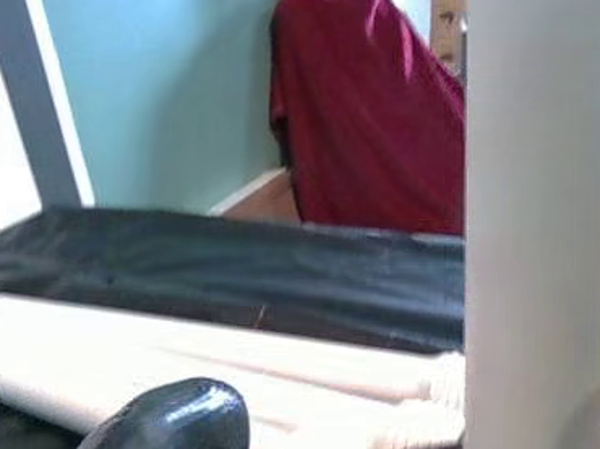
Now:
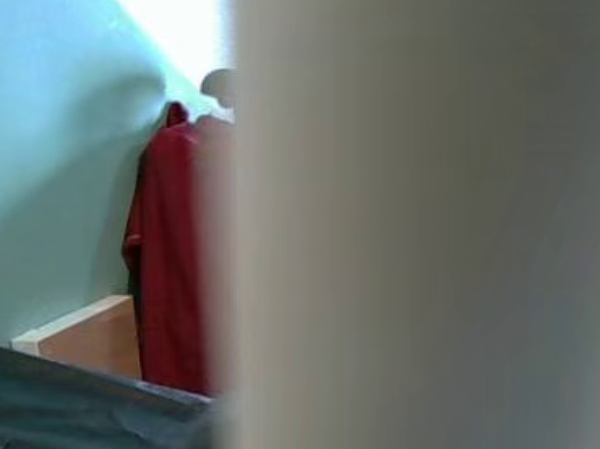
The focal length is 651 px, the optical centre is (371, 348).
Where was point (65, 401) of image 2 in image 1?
[246, 247]
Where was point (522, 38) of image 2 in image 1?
out of view
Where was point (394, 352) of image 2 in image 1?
out of view
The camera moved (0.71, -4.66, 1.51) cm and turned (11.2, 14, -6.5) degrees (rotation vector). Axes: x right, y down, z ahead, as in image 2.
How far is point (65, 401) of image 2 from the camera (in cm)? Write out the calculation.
In image 1: (246, 247)
Lens distortion: small
Corrected for the turn = (246, 247) rotated by (-11.2, -14, 6.5) degrees = (78, 349)
Shift in y = 349 − 401 = -52 px
Pixels from centre = 349 − 348 = 1 px
Depth = (focal length × move down − pixels from centre × move ahead) / shift = (651 × (-4.66) − 1 × 1.51) / (-52) = (-3033.66 − 1.51) / (-52) = -3035.17 / (-52) = 58.4 cm
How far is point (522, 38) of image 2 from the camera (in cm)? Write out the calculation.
In image 1: out of view, so can't triangulate
Depth by eye ≈ 3.7 cm
